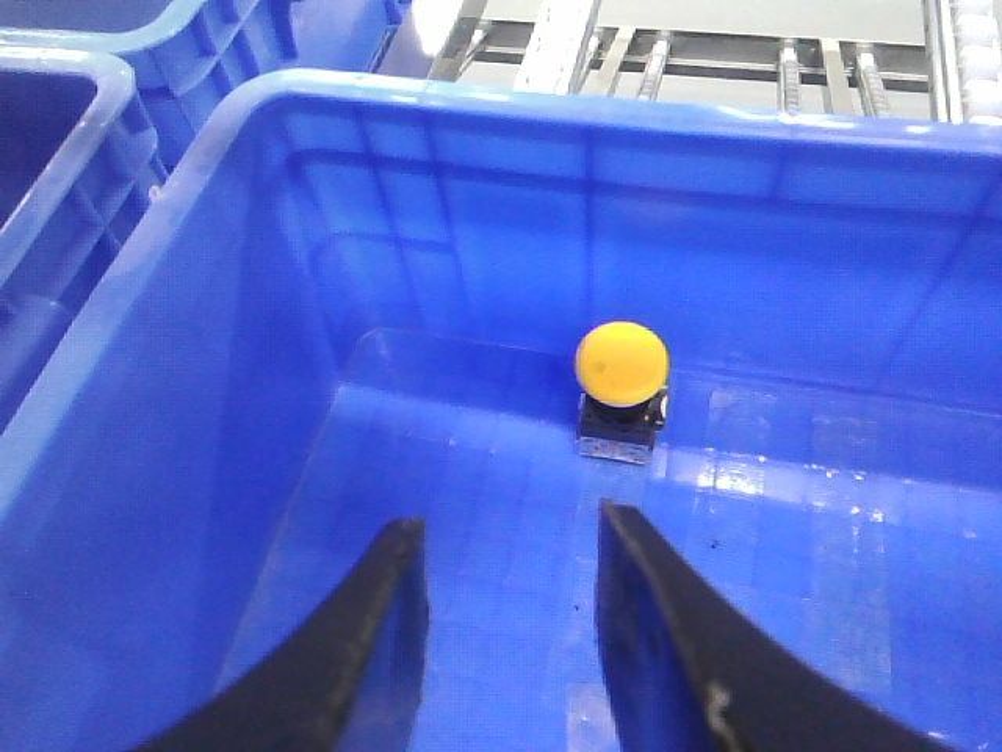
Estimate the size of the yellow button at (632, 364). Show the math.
True span ~ 3.7 cm
Edge pixels: (575, 364), (669, 364)
Span in the image = 669 - 575 = 94 px
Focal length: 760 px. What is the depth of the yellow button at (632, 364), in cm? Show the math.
Distance from the camera = focal length * true span / span in the image = 760 * 3.7 / 94 = 29.9 cm
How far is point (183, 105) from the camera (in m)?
0.351
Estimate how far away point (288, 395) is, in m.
0.354
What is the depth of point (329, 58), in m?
0.476
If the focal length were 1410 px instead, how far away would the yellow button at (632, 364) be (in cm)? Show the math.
Distance from the camera = focal length * true span / span in the image = 1410 * 3.7 / 94 = 55.5 cm
